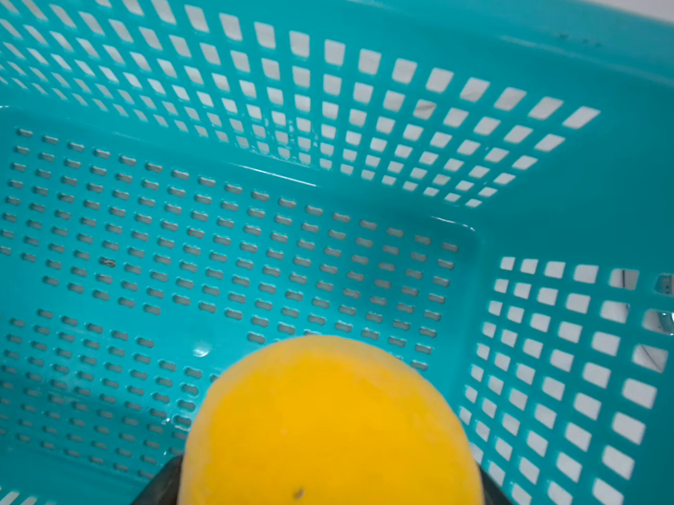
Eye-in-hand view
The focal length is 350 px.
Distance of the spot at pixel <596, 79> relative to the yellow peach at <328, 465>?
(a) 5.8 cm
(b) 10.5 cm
b
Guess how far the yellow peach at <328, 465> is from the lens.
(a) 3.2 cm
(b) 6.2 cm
b
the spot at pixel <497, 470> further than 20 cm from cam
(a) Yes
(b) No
b
